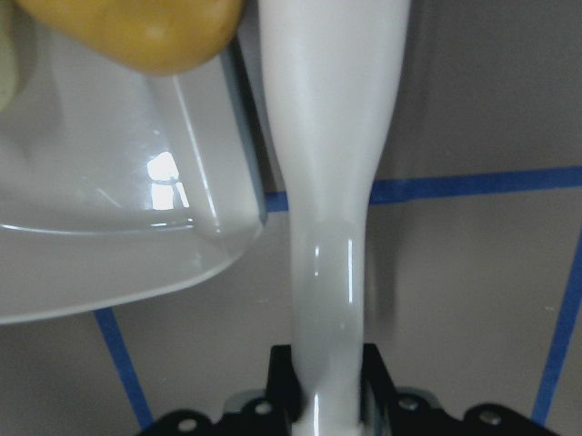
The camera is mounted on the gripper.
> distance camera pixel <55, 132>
about 168 millimetres
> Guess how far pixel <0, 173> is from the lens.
about 175 millimetres
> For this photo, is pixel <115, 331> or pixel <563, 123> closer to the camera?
pixel <563, 123>
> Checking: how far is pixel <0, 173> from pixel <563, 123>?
about 234 millimetres
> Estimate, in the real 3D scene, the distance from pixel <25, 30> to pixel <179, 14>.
about 68 millimetres
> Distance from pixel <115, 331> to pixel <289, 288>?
about 95 millimetres
